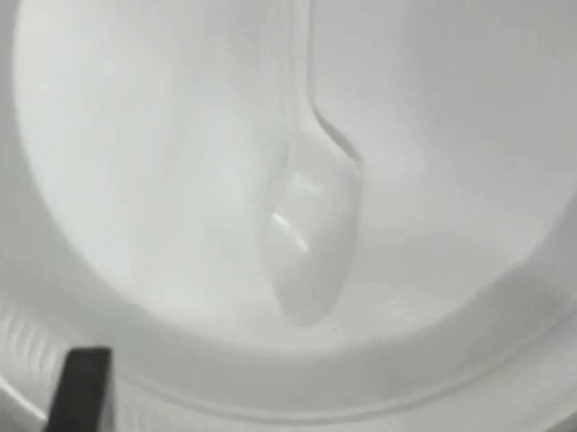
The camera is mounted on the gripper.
From the camera's point of view, is point x=13, y=97 more than 45 centimeters away? no
how far point x=102, y=64 from point x=13, y=97
Reply in plain English. The direct distance between point x=102, y=64 and point x=13, y=97 works out to 2.4 centimeters.
does the white spoon at x=313, y=220 exceed 20 centimeters in distance from the camera yes
